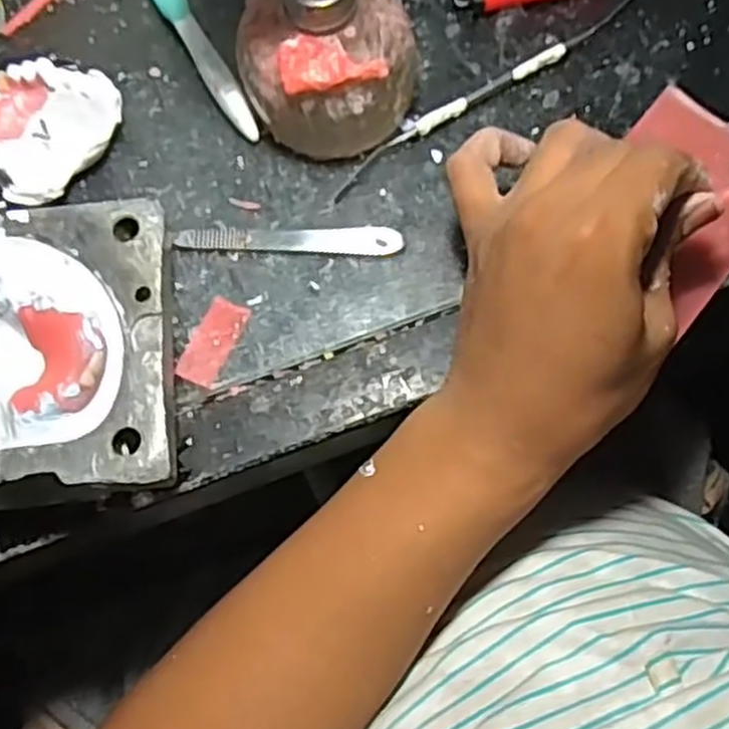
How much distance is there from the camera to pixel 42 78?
377mm

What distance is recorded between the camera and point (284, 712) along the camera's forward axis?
0.918ft

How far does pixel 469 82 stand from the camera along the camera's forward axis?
1.293 feet

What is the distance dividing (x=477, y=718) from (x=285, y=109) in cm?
25.7

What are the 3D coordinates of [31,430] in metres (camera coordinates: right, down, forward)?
(-0.121, 0.026, 0.300)

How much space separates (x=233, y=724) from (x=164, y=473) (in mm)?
93

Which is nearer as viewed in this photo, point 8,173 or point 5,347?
point 5,347

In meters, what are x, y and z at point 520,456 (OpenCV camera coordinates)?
(0.059, 0.035, 0.293)

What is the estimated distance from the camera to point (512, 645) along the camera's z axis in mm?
293

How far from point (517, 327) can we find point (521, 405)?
28mm

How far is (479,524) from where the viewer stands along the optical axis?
11.56 inches

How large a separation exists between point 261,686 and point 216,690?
0.65 inches

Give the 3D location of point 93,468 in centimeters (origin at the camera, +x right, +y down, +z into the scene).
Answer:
(-9.6, 3.9, 29.2)

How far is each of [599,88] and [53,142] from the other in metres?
0.26

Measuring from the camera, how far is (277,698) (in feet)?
0.92

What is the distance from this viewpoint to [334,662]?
28.7 cm

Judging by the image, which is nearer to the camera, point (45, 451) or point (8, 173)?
point (45, 451)

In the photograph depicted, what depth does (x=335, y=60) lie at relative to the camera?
336 millimetres

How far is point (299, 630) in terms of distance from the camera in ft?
0.95

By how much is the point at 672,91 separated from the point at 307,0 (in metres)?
0.18
